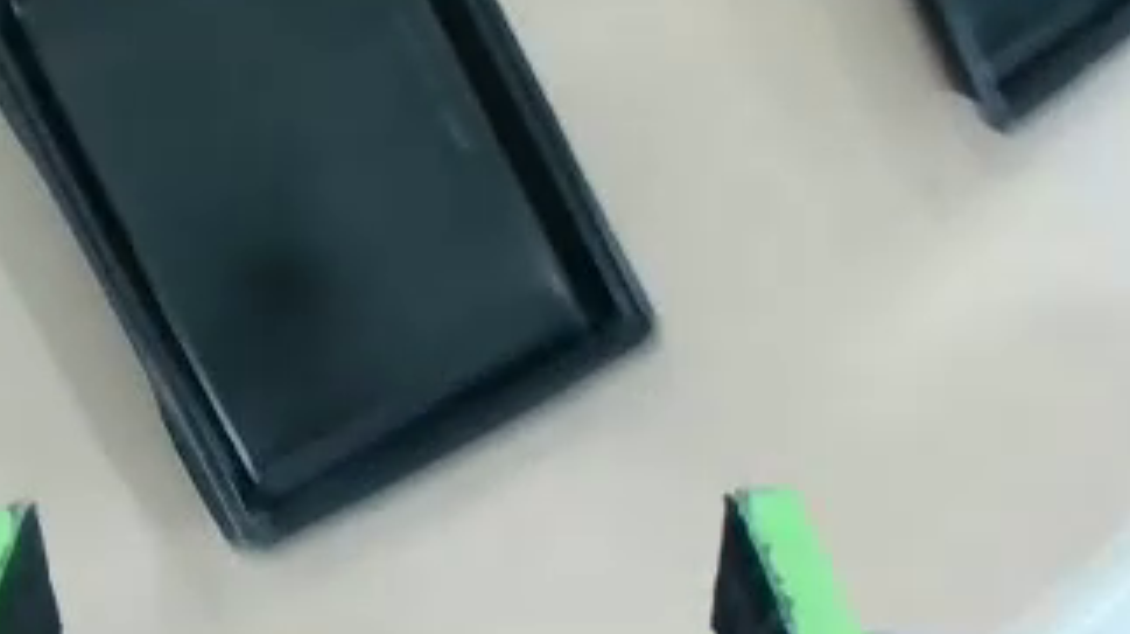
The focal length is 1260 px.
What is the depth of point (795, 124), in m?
0.40
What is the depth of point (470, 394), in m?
0.36
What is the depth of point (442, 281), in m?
0.38
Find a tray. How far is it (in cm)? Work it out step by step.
Location: (257, 68)
Opposite edges: (92, 261), (515, 50)
Apparent size = √((515 − 92)² + (261 − 50)²) = 473 px
Physical size ≈ 13.2 cm
Depth = focal length × physical size ÷ apparent size = 1260 × 13.2 ÷ 473 = 35.2 cm
